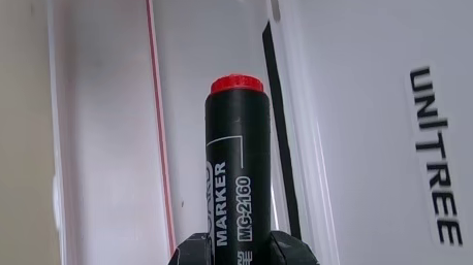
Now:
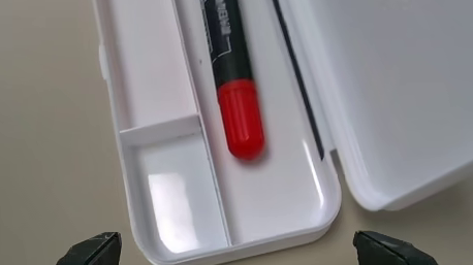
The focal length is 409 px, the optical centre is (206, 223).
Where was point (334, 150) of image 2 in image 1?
out of view
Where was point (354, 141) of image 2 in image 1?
out of view
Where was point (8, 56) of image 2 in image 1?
out of view
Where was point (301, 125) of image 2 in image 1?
out of view
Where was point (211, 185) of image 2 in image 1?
out of view
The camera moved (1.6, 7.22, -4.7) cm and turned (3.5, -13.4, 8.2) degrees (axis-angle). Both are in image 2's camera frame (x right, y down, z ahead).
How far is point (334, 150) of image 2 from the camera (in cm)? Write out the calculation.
Same point in image 1: out of view, so can't triangulate
Depth ≈ 16.6 cm
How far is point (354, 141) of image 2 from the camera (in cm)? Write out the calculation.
Same point in image 1: out of view, so can't triangulate
Depth ≈ 15.6 cm
